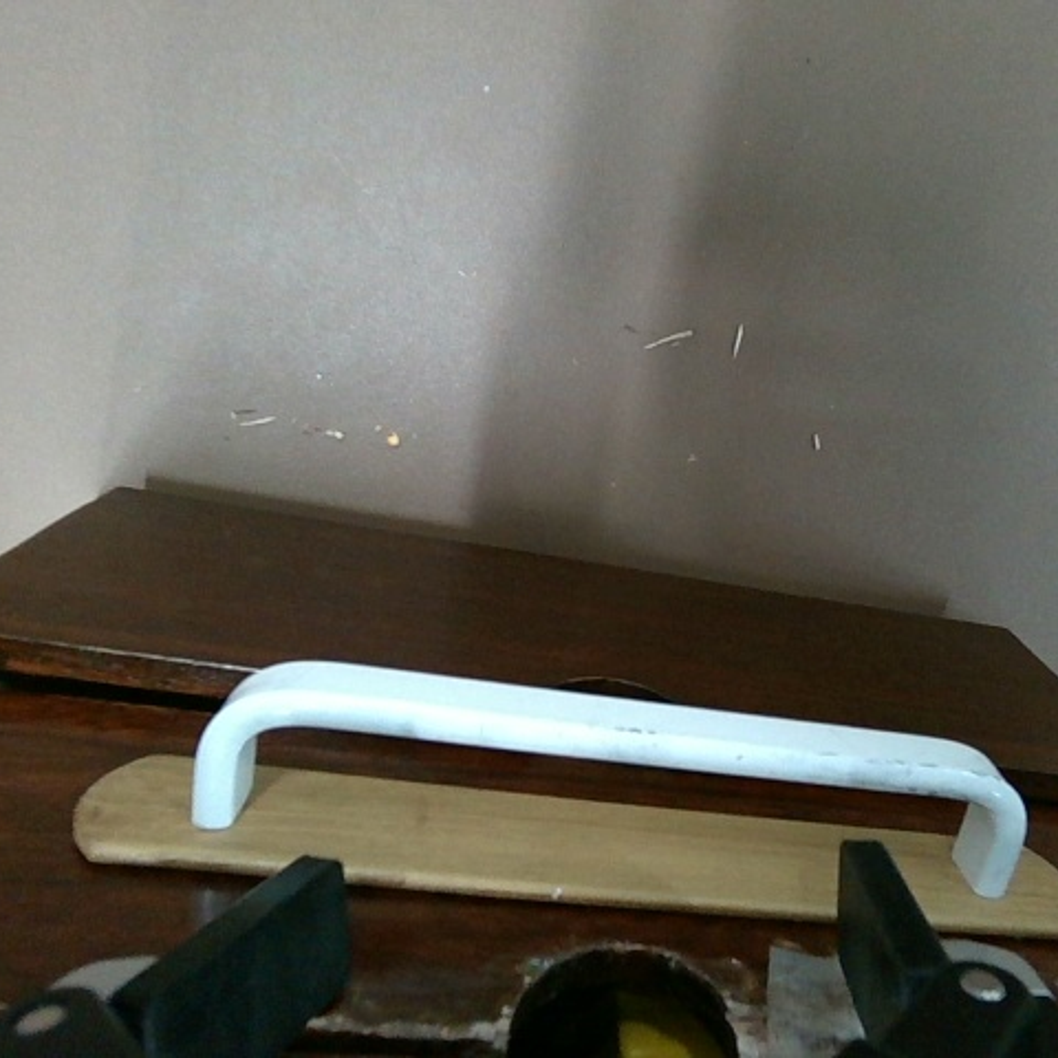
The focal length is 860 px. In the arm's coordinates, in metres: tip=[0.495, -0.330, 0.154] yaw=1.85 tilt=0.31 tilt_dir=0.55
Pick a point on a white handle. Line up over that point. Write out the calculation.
White handle: pixel (616, 737)
Going straight down, the gripper lands at: (579, 655)
Offset right in the picture ≈ 0.006 m
Offset up in the picture ≈ 0.024 m, after correcting for the viewing angle (in raw pixels, the point is below the landing spot)
Picture right, in the arm's axes = (cos(yaw), sin(yaw)) = (cos(1.85), sin(1.85)) = (-0.276, 0.961)
Picture up, in the arm's axes = (-sin(yaw), cos(yaw)) = (-0.961, -0.276)
Move = offset right × picture right + offset up × picture up = 0.006 × (-0.276, 0.961) + 0.024 × (-0.961, -0.276) = (-0.025, -0.001) m
Goal = tip + move = (0.495, -0.330) + (-0.025, -0.001) = (0.470, -0.331) m
Length of the move = √((-0.025)² + (-0.001)²) = 0.025 m
Lined up before the move (within 0.02 m)? 0.025 ≥ 0.02, so no
